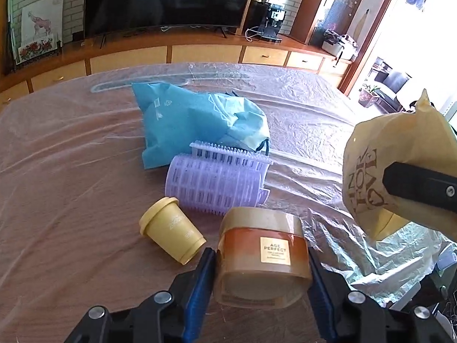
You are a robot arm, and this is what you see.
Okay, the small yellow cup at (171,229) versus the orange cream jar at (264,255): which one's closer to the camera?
the orange cream jar
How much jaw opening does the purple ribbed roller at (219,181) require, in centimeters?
7.5 centimeters
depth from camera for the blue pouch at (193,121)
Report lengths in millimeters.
183 millimeters
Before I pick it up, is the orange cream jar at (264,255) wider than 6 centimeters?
no
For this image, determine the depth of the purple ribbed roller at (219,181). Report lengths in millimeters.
167 millimeters
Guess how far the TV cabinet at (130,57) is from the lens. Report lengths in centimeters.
112.3 centimeters
